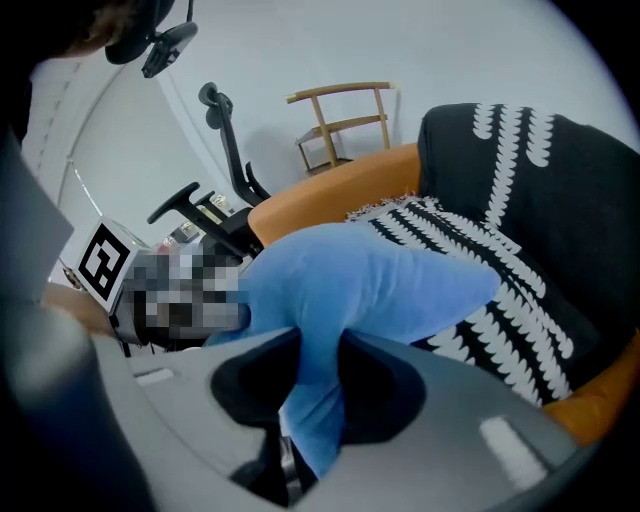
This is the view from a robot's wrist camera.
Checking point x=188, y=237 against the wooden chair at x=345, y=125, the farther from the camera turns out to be point x=188, y=237.
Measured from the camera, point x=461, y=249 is 23.7 centimetres away.
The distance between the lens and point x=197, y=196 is 105.0 centimetres.
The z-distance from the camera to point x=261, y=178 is 104.0 centimetres.
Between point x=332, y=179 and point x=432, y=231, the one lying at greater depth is point x=332, y=179.
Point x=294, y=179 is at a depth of 109.3 centimetres.
